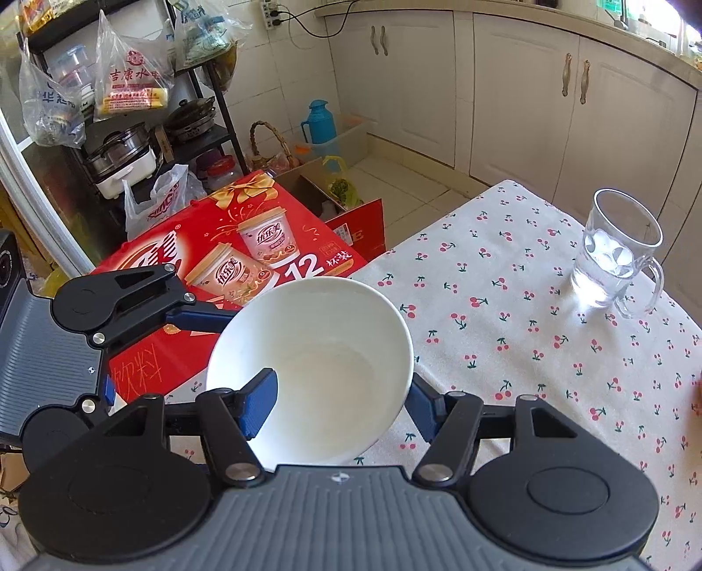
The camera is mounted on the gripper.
What's farther from the viewpoint: the point at (x=487, y=51) or the point at (x=405, y=261)?
a) the point at (x=405, y=261)
b) the point at (x=487, y=51)
Answer: b
Find the distance between the point at (x=186, y=228) and the point at (x=487, y=51).
a) 103.9 centimeters
b) 227.4 centimeters
c) 497.7 centimeters
d) 1089.2 centimeters
Answer: a
Which is nearest the camera out of the point at (x=296, y=234) and the point at (x=109, y=402)?
a) the point at (x=296, y=234)
b) the point at (x=109, y=402)
Answer: b
When you look at this picture and think about how far things are from the camera, which would you say is nearer, the point at (x=110, y=228) or the point at (x=459, y=37)?
a) the point at (x=459, y=37)
b) the point at (x=110, y=228)
Answer: a
what depth is the point at (x=186, y=228) at
a) 32.1 centimeters
b) 68.7 centimeters
c) 46.9 centimeters
Answer: c
distance the point at (x=459, y=37) and the point at (x=110, y=228)
a) 682.2 centimeters
b) 150.4 centimeters
c) 320.3 centimeters
Answer: b
The point at (x=109, y=402) from the point at (x=405, y=261), distance?
a) 69.3 centimeters
b) 28.1 centimeters
c) 44.1 centimeters
d) 108.8 centimeters
Answer: b
